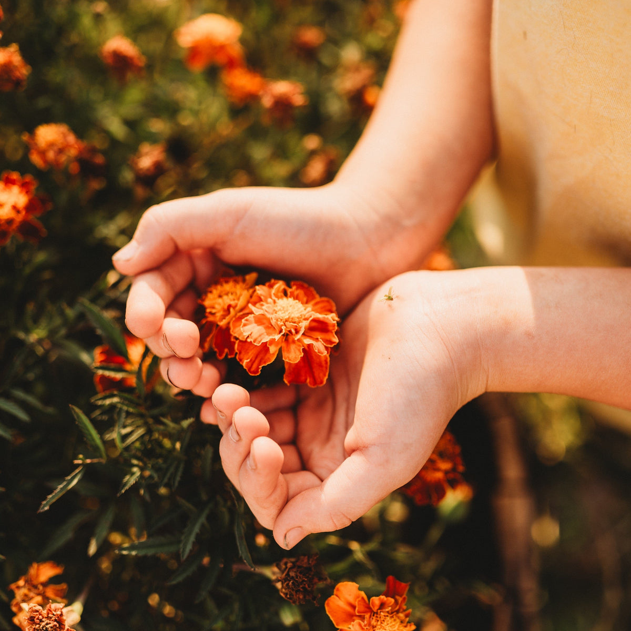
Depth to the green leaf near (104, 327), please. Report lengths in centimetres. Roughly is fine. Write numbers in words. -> Thirty-one centimetres
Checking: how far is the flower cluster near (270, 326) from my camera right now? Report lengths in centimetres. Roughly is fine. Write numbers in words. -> Twenty-eight centimetres
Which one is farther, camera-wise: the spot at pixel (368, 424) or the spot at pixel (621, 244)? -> The spot at pixel (621, 244)
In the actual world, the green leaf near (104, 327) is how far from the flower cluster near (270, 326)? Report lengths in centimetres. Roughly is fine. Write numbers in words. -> Eight centimetres
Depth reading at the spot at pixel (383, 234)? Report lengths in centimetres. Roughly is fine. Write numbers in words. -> Thirty-five centimetres
